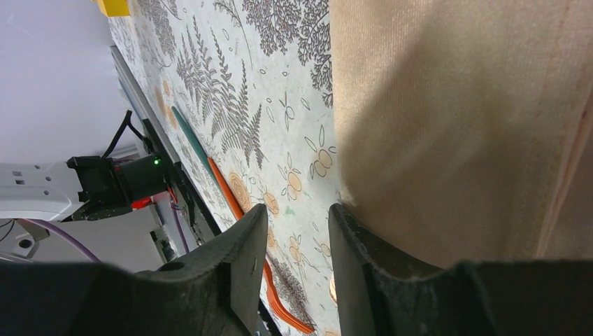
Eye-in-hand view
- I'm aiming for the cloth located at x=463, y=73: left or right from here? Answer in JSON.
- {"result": "right"}
